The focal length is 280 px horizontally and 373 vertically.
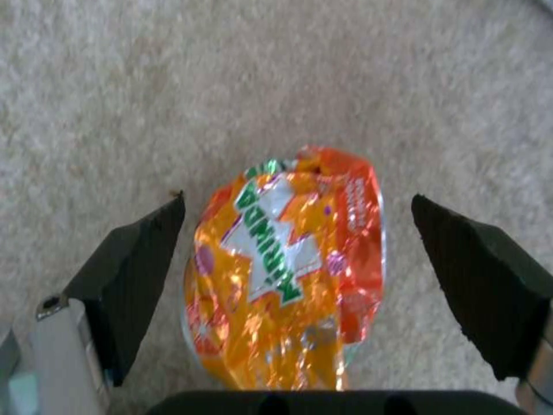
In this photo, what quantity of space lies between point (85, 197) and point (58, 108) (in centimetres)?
3.7

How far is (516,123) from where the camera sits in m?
0.154

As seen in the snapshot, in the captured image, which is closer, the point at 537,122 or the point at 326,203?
the point at 326,203

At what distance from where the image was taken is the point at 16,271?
15.2 centimetres

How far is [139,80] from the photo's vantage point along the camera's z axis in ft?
0.478

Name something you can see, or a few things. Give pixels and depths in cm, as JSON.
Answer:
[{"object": "orange wrapper", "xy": [288, 270], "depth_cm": 11.8}]

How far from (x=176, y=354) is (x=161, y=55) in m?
0.123

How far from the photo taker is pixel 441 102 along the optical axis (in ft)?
0.497

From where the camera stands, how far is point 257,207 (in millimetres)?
114

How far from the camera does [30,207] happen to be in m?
0.149

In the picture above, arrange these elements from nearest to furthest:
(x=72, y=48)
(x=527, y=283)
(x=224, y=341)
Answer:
(x=527, y=283), (x=224, y=341), (x=72, y=48)

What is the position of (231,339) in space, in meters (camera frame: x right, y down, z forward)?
(-0.019, 0.040, 0.110)

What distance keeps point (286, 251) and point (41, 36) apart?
0.498 ft

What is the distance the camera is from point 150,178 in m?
0.150

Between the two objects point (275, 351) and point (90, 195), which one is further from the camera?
point (90, 195)

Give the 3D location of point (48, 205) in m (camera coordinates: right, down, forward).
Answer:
(-0.125, 0.000, 0.149)

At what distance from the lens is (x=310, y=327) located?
4.79 inches
